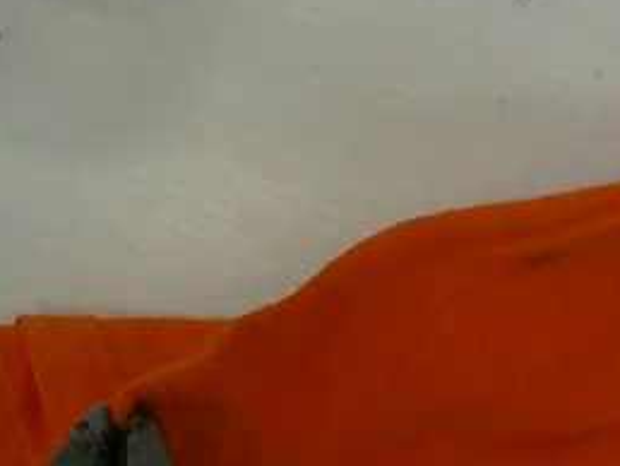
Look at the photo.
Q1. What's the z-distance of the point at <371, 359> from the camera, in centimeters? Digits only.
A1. 24.3

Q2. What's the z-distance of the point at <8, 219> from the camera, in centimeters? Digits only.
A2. 27.9

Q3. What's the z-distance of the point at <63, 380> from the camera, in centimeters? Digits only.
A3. 26.2

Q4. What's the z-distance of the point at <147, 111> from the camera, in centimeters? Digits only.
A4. 27.9

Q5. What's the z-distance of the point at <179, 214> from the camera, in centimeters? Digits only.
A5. 27.3

